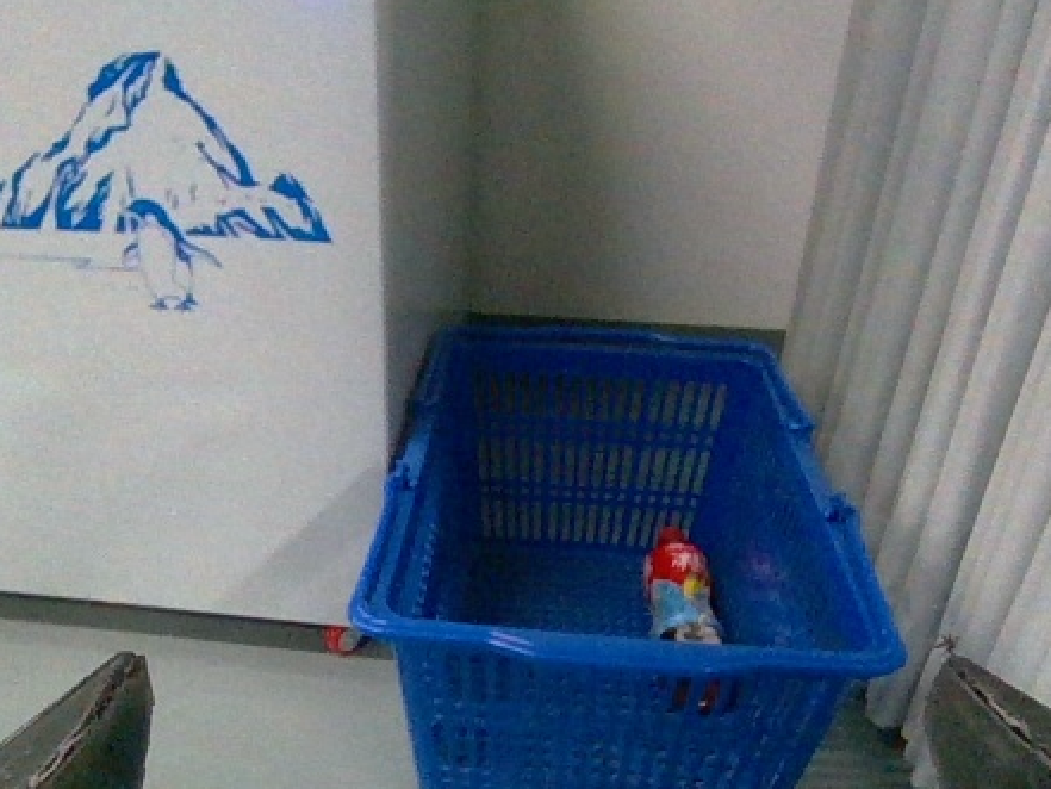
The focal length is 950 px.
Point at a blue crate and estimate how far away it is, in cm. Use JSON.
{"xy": [623, 706], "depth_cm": 62.7}
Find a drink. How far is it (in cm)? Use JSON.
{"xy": [675, 585], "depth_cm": 87.3}
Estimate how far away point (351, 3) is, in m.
0.57
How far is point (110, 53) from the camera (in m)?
0.60
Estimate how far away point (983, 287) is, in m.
0.65
